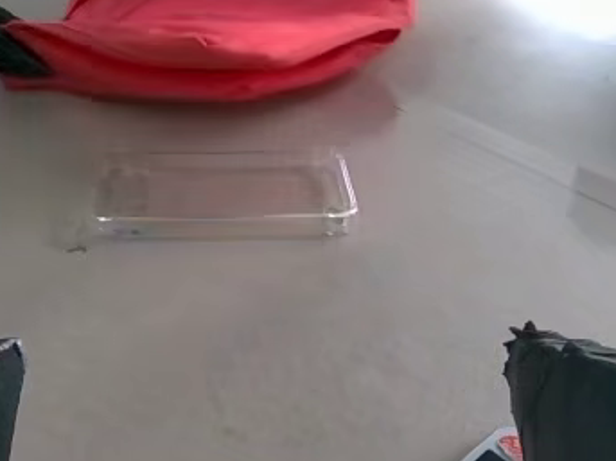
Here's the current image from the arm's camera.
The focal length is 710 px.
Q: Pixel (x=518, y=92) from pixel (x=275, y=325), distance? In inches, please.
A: The distance separating pixel (x=518, y=92) and pixel (x=275, y=325) is roughly 9.1 inches.
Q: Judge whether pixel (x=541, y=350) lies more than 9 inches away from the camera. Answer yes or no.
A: No.
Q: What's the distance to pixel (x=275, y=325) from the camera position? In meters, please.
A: In this image, the depth of pixel (x=275, y=325) is roughly 0.269 meters.
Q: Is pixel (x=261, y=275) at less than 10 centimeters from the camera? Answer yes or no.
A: No.
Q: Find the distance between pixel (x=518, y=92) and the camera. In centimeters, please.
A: The camera sees pixel (x=518, y=92) at a depth of 42.6 centimeters.
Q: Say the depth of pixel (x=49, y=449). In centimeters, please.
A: The depth of pixel (x=49, y=449) is 21.6 centimeters.
